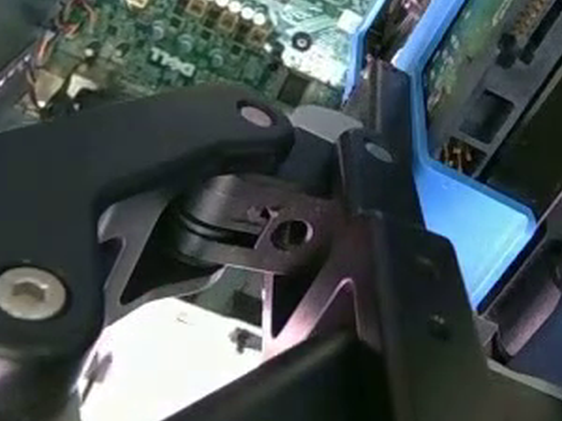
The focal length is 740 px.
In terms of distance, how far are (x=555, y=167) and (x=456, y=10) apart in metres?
0.040

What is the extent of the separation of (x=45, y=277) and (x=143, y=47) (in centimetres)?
38.1

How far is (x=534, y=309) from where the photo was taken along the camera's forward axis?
12.3cm

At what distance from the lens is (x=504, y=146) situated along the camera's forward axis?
0.436ft

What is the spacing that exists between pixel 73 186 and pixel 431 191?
0.215 ft

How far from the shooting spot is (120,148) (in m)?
0.094

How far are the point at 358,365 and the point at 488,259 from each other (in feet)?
0.203

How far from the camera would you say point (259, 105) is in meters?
0.114

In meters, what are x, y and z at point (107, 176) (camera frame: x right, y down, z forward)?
(-0.019, -0.004, 0.088)

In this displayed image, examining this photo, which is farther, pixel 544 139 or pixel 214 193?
pixel 544 139

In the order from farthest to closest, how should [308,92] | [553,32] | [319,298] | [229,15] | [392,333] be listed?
[308,92] → [229,15] → [553,32] → [319,298] → [392,333]

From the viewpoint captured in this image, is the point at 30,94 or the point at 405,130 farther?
the point at 30,94

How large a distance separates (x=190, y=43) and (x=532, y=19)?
0.324 metres

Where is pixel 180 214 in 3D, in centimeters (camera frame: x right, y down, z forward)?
(-1.3, 0.0, 10.6)

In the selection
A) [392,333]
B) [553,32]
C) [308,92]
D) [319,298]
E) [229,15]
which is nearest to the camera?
[392,333]

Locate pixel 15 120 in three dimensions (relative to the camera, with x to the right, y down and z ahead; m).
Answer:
(-0.142, -0.049, 0.426)

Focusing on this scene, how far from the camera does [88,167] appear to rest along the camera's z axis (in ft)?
0.291

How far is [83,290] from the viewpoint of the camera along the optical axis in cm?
7.4

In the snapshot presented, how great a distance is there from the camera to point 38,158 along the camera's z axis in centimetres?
8.7

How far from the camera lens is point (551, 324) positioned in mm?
115

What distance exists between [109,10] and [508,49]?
34.0 cm

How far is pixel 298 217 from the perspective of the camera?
109 millimetres
